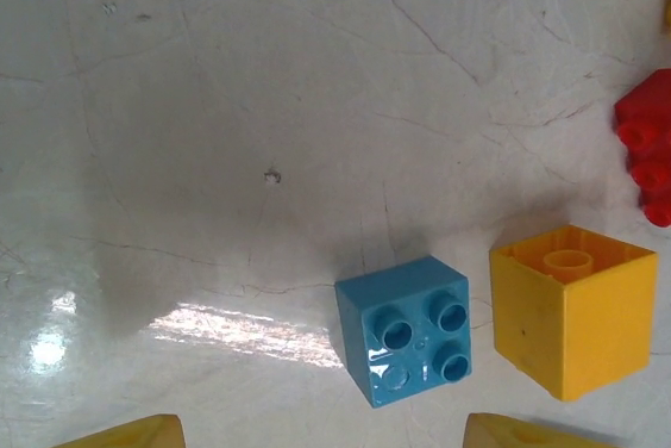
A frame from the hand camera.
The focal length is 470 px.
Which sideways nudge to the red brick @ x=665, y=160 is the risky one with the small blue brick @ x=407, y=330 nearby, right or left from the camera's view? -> left
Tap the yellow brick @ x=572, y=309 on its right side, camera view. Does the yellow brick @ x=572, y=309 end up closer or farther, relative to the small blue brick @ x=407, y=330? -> closer
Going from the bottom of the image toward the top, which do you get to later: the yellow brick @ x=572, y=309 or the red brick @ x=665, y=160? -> the red brick
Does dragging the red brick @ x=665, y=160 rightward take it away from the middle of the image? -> yes
